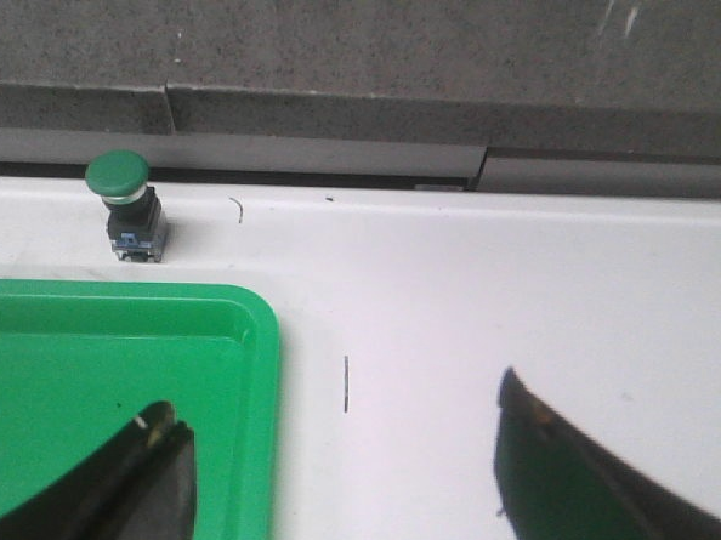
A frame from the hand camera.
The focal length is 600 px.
Input: To set a cup down right next to the green tray @ x=54, y=363, which side of the image should it go on, left or right?
Output: Left.
Input: Suppose a hand presses on the camera-view left side of the green button @ x=118, y=172 and shoves it sideways; will the green button @ x=118, y=172 go away from the gripper or toward the gripper?
Output: Toward the gripper.
